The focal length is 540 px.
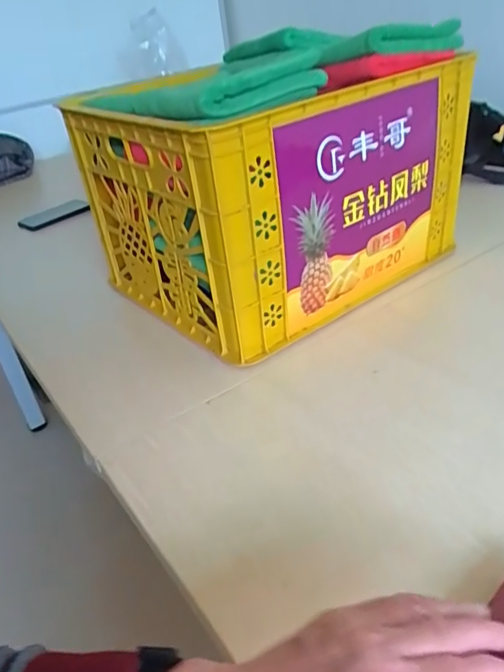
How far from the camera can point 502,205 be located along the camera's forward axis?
1114 millimetres

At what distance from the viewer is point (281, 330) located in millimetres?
696

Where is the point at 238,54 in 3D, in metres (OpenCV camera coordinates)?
(-0.023, -0.485, 0.927)

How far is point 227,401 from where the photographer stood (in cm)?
61.7

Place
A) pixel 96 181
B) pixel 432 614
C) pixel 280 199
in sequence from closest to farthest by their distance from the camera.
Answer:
pixel 432 614 → pixel 280 199 → pixel 96 181

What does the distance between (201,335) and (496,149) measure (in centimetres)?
107.9

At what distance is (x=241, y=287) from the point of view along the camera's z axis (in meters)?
0.614

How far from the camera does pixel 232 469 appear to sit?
2.050 feet

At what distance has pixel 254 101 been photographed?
1.963 feet

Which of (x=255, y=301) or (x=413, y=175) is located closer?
(x=255, y=301)

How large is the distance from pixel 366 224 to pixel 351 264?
0.058 m

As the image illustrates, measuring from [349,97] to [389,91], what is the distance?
0.230ft

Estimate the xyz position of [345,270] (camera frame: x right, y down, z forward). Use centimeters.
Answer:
(12.6, -8.9, 72.8)

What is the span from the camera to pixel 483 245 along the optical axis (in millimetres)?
955

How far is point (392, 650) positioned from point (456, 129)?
75.3 cm

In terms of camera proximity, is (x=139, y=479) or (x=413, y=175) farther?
(x=413, y=175)

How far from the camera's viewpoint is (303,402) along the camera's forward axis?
0.607 metres

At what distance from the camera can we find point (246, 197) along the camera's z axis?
0.575 m

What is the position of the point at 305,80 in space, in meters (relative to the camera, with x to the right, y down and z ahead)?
(0.065, -0.309, 0.652)

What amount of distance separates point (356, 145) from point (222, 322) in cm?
27.2

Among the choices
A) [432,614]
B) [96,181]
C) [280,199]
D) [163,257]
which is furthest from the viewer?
[96,181]

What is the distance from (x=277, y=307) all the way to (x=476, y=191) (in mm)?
719

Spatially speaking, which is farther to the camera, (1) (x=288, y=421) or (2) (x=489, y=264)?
(2) (x=489, y=264)
